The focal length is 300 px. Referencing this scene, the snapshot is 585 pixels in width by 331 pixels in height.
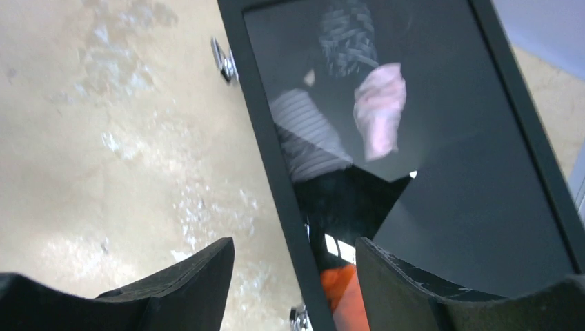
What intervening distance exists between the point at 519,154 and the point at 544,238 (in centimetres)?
7.6

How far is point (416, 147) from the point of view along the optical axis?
0.286m

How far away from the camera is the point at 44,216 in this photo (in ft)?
1.050

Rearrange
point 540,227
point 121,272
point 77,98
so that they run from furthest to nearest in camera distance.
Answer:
point 77,98, point 121,272, point 540,227

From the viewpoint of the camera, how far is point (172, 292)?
0.242 ft

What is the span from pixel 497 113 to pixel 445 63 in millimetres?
65

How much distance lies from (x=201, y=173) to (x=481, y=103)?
0.957 feet

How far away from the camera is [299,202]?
0.914 feet

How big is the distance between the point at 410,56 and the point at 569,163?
10.03 inches

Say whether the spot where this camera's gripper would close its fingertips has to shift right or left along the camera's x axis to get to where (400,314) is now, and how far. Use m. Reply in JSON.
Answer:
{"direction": "right", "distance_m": 0.031}

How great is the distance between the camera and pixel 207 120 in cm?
34.2

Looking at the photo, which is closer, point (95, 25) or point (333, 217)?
point (333, 217)

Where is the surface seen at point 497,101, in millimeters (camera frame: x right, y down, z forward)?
(184, -62, 273)

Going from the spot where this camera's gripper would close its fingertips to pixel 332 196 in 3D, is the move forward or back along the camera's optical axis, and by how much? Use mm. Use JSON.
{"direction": "forward", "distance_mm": 133}

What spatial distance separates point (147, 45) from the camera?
0.351m

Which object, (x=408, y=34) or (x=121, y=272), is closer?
(x=408, y=34)

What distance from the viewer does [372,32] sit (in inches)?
11.79

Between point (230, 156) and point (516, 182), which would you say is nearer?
point (516, 182)

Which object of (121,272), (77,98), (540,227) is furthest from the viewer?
(77,98)

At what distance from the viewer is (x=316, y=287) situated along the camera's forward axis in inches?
9.40

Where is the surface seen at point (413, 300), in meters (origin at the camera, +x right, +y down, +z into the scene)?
(0.029, 0.033, 0.074)

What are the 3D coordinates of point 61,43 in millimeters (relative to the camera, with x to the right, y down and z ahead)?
(-276, -147, 346)

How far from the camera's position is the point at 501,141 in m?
0.272

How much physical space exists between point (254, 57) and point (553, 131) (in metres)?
0.369

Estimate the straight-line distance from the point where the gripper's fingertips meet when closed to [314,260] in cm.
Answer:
10.3

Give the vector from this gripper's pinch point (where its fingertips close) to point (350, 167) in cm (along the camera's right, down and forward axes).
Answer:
(5.2, -3.7, 13.9)

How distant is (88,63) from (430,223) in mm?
412
